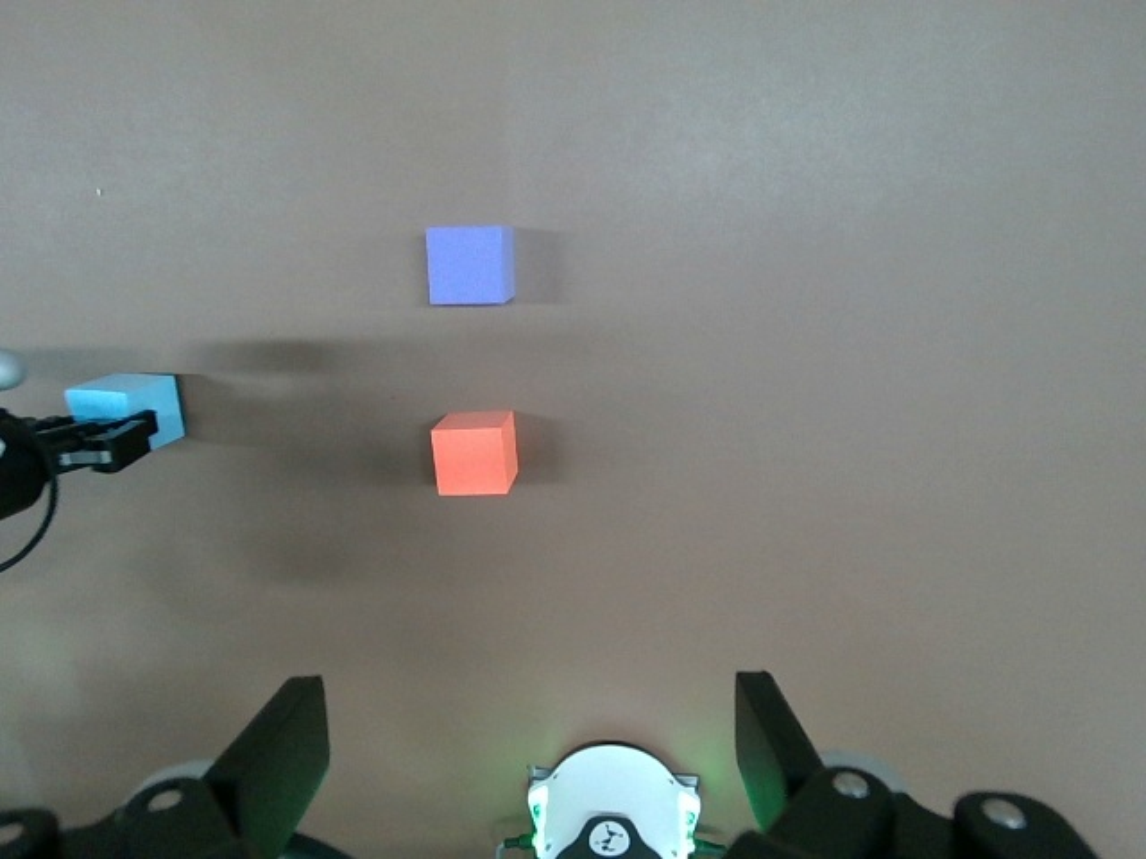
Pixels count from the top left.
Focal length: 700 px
Quick check: the blue block located at (471,258) wider than 20 cm? Return a boolean.
False
Say the depth of the blue block located at (471,258). Roughly is fine. Tell me briefly.
Close to 55 cm.
